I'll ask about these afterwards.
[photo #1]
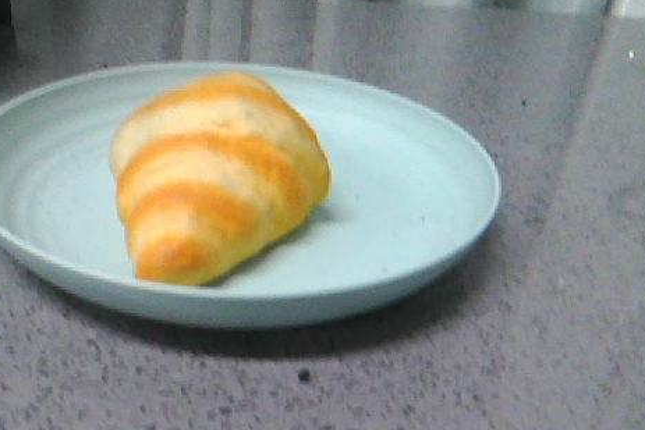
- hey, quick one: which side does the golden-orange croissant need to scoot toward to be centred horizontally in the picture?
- Right
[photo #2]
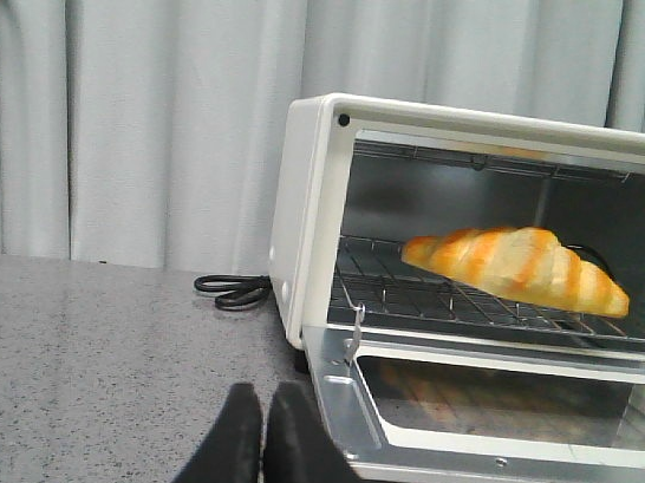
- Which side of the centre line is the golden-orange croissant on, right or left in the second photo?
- Right
